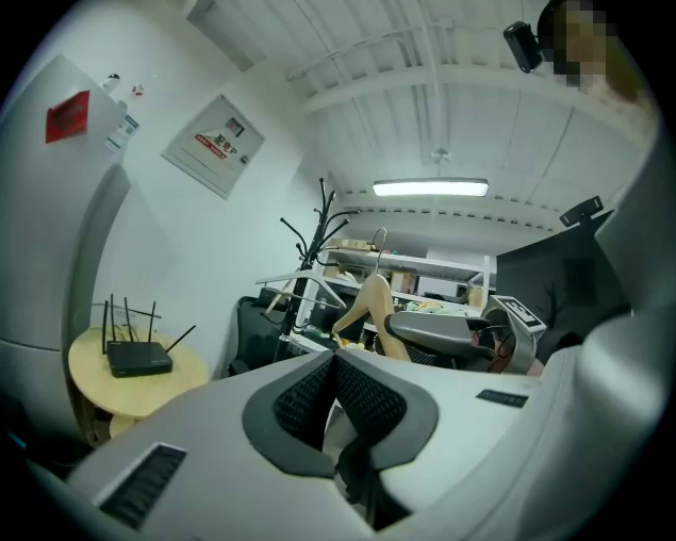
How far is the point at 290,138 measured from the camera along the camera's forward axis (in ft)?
3.774

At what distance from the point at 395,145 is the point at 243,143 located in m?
1.536

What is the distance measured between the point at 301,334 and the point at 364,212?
2394 millimetres

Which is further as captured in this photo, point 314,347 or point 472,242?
point 472,242

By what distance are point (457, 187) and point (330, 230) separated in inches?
67.91

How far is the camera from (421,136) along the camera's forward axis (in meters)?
1.257

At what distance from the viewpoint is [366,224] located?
283.9 centimetres

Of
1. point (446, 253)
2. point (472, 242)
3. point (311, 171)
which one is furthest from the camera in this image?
point (446, 253)

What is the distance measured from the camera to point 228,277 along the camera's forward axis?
0.973 meters

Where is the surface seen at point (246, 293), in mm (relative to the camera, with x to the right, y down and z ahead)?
(-697, 179, 1127)

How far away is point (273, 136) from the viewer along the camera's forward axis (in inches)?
39.48

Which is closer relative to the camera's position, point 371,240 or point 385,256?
point 385,256

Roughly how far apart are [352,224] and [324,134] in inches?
64.86

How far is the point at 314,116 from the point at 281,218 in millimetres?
1512

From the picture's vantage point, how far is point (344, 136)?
153.5cm

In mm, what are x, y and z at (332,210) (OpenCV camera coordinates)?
(-80, -925, 2376)

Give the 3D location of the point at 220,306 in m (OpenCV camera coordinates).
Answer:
(-0.800, 0.251, 0.949)

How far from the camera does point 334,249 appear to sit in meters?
2.204

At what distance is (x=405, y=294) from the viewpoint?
1714 millimetres

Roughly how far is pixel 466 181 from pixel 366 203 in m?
1.501

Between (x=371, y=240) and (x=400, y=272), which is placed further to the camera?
(x=371, y=240)

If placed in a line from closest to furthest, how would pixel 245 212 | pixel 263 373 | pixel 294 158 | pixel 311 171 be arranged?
pixel 263 373
pixel 245 212
pixel 294 158
pixel 311 171

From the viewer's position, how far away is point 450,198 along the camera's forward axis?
1.949 m
